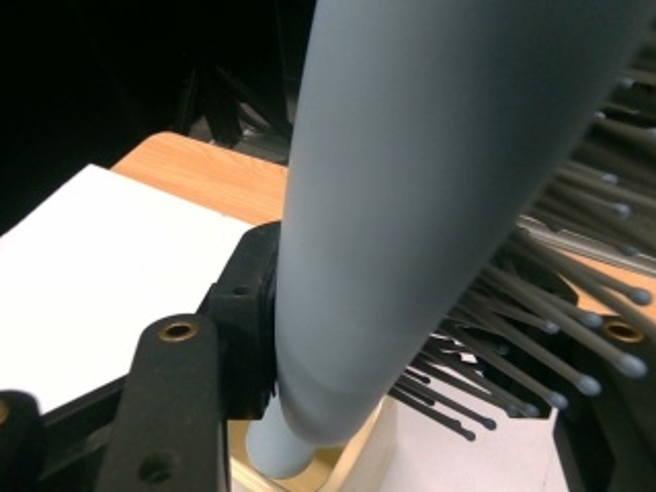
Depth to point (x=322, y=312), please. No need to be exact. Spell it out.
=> Three inches.
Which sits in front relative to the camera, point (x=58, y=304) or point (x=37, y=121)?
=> Point (x=58, y=304).
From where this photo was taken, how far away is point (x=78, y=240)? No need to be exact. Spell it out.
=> Seventeen inches.
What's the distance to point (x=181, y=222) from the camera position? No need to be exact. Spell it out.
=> Seventeen inches.
